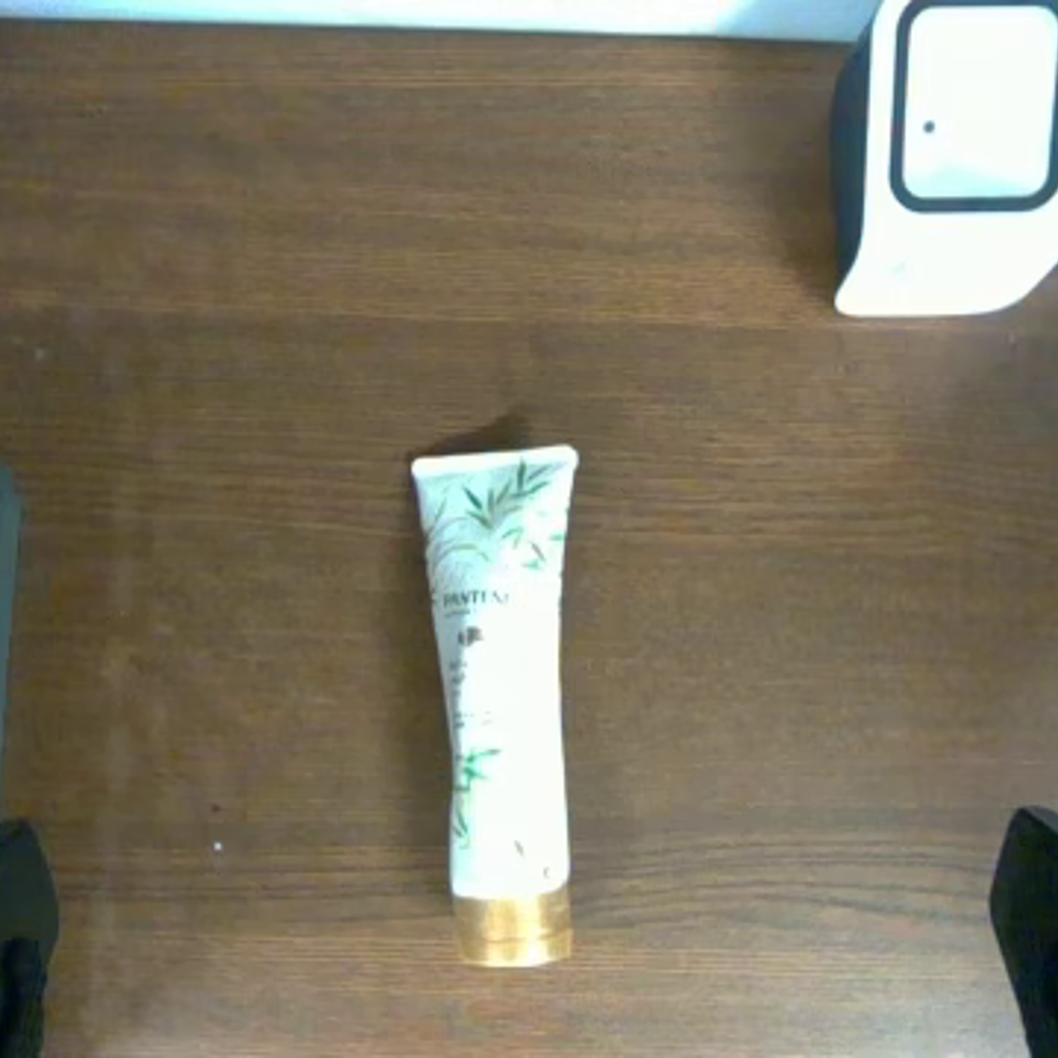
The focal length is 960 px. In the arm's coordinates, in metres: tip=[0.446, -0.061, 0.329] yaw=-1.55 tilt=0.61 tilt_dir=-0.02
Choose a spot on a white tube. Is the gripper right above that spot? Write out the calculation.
White tube: pixel (504, 692)
Where the gripper would land: (512, 722)
Gap right in the image ~ -0.004 m
Gap up in the image ~ 0.012 m
Image right, in the arm's axes = (cos(yaw), sin(yaw)) = (cos(-1.55), sin(-1.55)) = (0.021, -1.000)
Image up, in the arm's axes = (-sin(yaw), cos(yaw)) = (1.000, 0.021)
Move = gap right * image right + gap up * image up = -0.004 * (0.021, -1.000) + 0.012 * (1.000, 0.021) = (0.012, 0.004) m
Goal = tip + move = (0.446, -0.061) + (0.012, 0.004) = (0.458, -0.057) m
Length of the move = sqrt(0.012**2 + 0.004**2) = 0.013 m
Lined up (within 0.02 m)? 0.013 < 0.02, so yes
